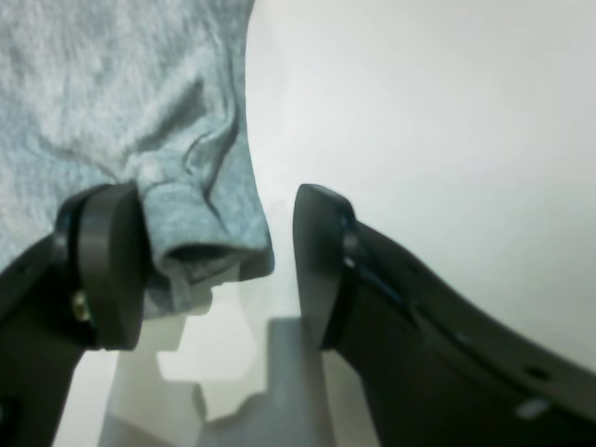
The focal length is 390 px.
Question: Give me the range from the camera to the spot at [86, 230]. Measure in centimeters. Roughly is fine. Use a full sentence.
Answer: Along the camera's viewing axis, the spot at [86, 230] is 8 centimeters out.

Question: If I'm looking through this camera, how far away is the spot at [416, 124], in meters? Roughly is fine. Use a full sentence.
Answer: In this image, the depth of the spot at [416, 124] is roughly 0.14 meters.

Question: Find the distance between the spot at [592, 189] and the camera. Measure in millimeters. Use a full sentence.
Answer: The camera is separated from the spot at [592, 189] by 142 millimeters.

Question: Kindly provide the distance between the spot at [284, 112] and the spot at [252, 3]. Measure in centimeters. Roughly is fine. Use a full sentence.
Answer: The straight-line distance between the spot at [284, 112] and the spot at [252, 3] is 4 centimeters.

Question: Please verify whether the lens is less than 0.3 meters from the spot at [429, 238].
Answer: Yes

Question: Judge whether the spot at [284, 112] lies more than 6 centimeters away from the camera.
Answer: Yes

